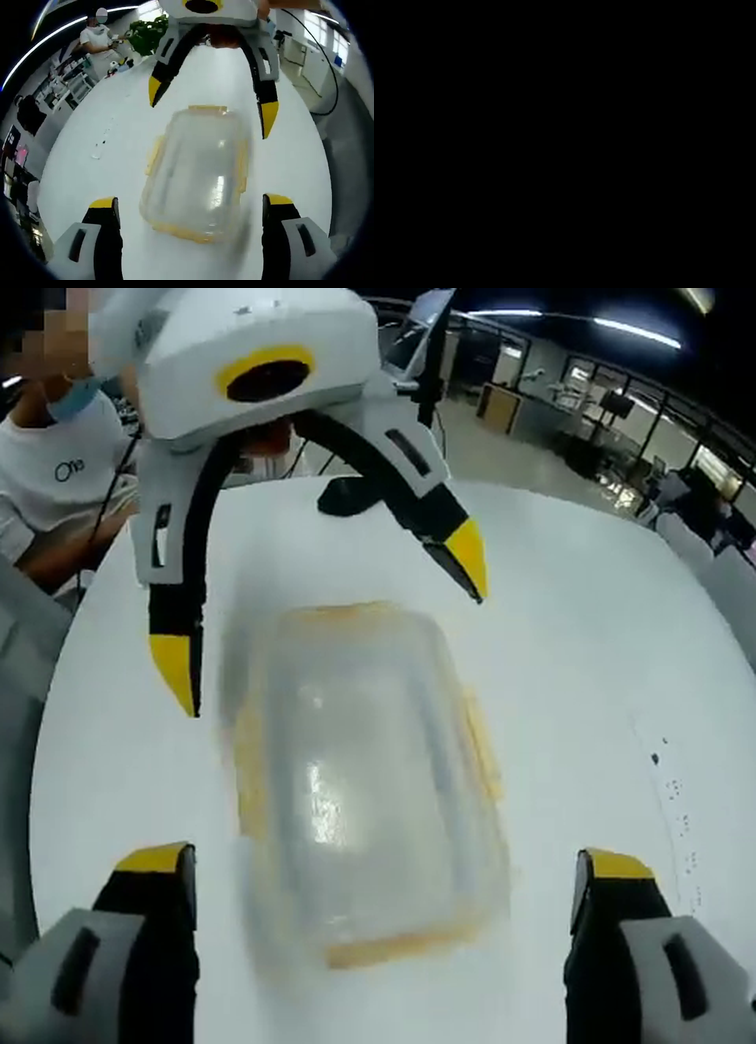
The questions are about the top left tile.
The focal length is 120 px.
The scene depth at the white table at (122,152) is twenty-six centimetres.
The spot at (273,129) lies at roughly twenty-three centimetres from the camera.
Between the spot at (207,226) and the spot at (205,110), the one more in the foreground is the spot at (207,226).
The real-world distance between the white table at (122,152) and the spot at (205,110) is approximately twenty-two centimetres.
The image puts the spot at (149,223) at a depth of seventeen centimetres.
